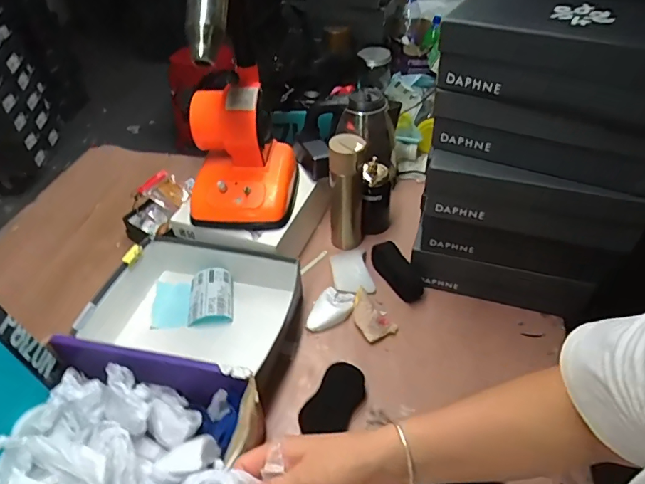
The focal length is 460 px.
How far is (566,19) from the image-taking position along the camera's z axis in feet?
1.923

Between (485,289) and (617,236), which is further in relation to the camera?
(485,289)

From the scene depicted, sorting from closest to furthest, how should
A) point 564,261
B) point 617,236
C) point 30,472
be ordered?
1. point 30,472
2. point 617,236
3. point 564,261

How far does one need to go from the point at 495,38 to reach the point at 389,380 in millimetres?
513

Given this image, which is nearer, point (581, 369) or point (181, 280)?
point (581, 369)

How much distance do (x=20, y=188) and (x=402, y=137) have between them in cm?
186.2

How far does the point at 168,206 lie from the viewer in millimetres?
943

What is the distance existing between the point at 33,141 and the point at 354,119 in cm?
173.5

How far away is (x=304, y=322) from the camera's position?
824 mm

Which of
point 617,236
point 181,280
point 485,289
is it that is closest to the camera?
point 617,236

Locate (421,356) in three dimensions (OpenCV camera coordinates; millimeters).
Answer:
(165, 191, 765)

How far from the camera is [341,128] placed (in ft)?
3.374

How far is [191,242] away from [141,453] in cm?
37.2

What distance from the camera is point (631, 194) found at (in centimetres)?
61.7

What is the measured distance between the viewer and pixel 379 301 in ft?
2.781

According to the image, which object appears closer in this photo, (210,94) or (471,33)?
(471,33)

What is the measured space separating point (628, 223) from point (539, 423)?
1.243 feet

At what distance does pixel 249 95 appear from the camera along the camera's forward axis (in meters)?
0.785

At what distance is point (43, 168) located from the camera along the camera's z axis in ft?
6.936

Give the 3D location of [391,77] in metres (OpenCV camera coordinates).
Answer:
(0.192, -0.458, 1.288)

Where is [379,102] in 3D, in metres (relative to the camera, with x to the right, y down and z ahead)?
(0.117, -0.289, 0.957)

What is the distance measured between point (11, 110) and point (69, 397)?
1.816m

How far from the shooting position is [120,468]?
1.773 ft
